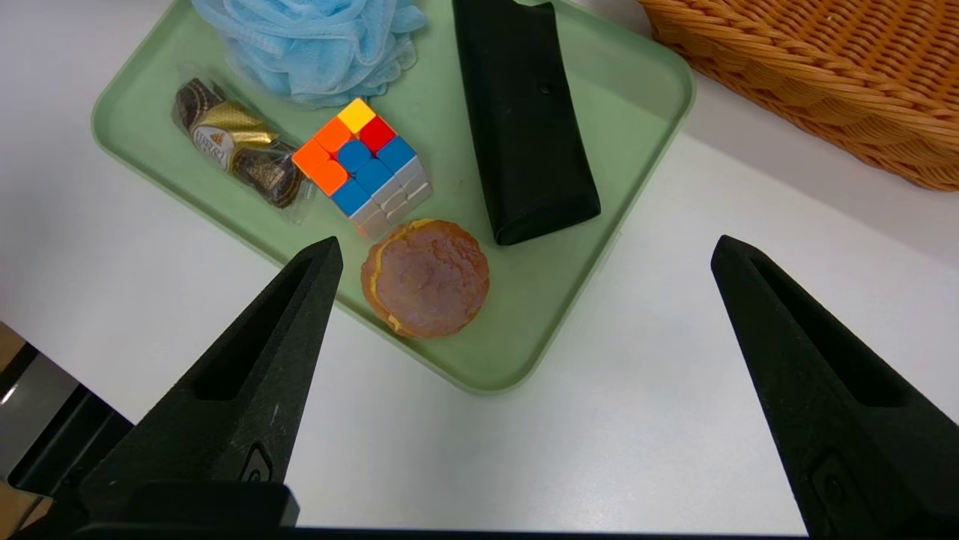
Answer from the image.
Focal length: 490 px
**Question:** If someone looks at this photo as it is, which side, right or left, should they search for the green tray located at (x=631, y=79)?
**Answer:** Right

**Question:** If the black pouch located at (x=541, y=193) slides left in the image, does the sideways gap between it and the puzzle cube located at (x=357, y=160) get smaller?
**Answer:** Yes

**Question:** Which direction would be a mistaken instruction for sliding from the puzzle cube located at (x=357, y=160) over to the black pouch located at (x=541, y=193) in this image, left or right?
**Answer:** Left

